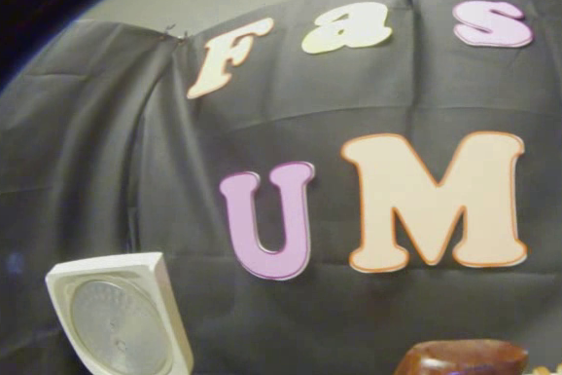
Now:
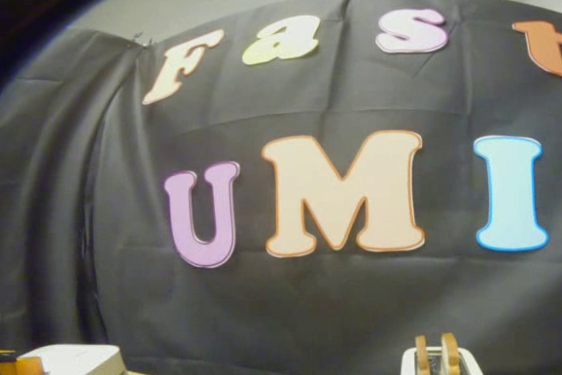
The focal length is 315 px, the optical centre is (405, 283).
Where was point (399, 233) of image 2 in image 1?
[500, 247]
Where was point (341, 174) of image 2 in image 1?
[437, 180]
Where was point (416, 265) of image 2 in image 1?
[515, 281]
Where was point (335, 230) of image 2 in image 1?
[431, 242]
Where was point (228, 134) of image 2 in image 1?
[297, 131]
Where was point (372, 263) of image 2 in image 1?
[469, 279]
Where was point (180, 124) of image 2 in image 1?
[236, 118]
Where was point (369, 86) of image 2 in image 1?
[457, 81]
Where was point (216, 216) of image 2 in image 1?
[286, 223]
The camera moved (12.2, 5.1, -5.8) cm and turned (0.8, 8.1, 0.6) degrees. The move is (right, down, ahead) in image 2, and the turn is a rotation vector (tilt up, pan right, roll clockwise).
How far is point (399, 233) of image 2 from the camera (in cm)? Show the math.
Same point in image 1: (500, 247)
Lens distortion: too large to triangulate
Depth: about 70.5 cm
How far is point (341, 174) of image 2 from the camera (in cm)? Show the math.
Same point in image 1: (437, 180)
Lens distortion: too large to triangulate
Depth: about 67.9 cm
